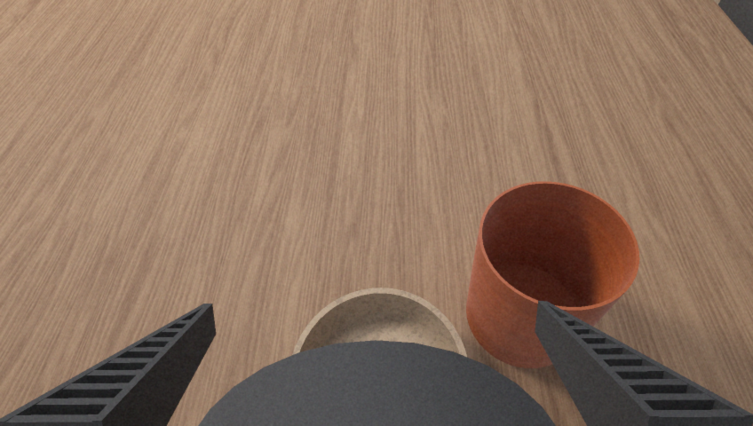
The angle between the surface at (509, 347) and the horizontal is 89 degrees.
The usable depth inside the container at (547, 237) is 6.9 cm.
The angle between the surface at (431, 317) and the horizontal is 83 degrees.
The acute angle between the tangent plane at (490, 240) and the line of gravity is 1 degree.
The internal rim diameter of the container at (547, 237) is 5.8 cm.
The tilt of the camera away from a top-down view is 37 degrees.
